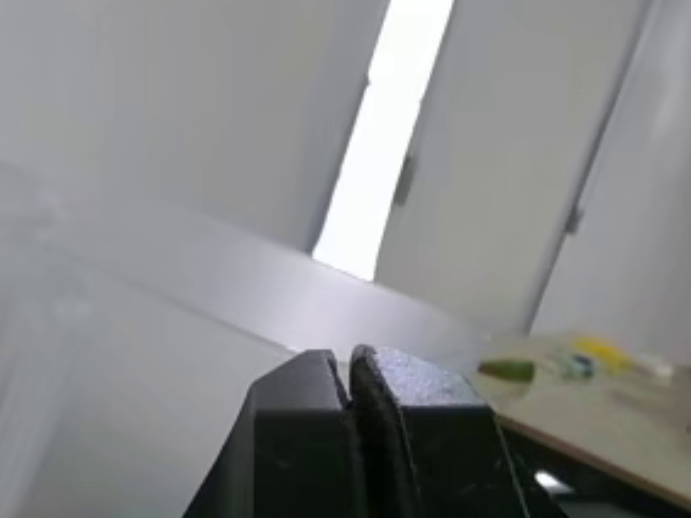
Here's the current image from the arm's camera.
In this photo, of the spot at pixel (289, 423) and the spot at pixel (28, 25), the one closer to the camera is the spot at pixel (289, 423).
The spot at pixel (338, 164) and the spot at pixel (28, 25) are 60.5 cm apart.
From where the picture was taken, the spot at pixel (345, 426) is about 7.3 cm away.
